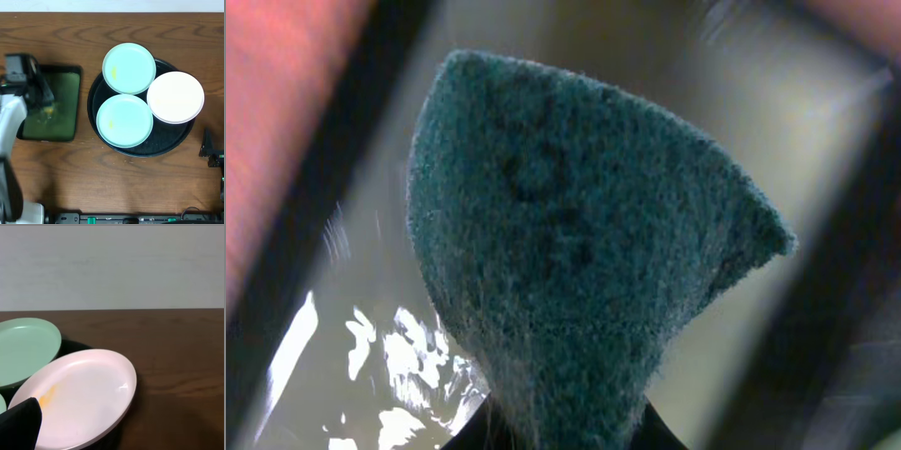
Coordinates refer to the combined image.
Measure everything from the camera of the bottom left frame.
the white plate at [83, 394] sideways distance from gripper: Left 78 mm
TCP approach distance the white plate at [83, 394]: 169 mm
